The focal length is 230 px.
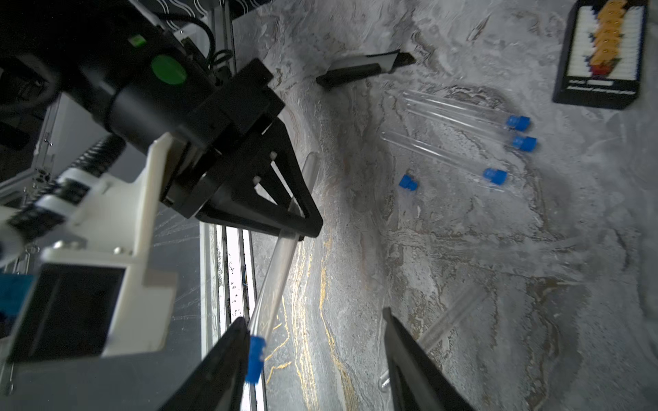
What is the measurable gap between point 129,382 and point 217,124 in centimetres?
41.0

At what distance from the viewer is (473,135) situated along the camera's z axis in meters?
0.304

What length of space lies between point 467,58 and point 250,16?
0.443 meters

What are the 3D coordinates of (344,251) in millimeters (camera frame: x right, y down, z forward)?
(34, 61, 304)

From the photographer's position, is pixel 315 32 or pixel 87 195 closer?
pixel 87 195

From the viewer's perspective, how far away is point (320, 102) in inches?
15.12

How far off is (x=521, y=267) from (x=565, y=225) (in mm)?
64

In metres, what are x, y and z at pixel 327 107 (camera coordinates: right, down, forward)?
(0.014, -0.144, 0.378)

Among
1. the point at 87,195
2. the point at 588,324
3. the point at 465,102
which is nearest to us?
the point at 87,195

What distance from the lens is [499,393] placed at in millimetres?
225

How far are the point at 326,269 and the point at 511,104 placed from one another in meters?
0.316

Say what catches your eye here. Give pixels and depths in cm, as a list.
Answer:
- loose stopper (407,181): 29.5 cm

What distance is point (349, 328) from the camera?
27.6 cm

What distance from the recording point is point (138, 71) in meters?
0.118

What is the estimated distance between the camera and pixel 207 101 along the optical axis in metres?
0.115

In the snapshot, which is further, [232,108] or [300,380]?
[300,380]

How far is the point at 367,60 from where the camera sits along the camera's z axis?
374 mm

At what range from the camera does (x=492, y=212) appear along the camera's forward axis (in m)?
0.272
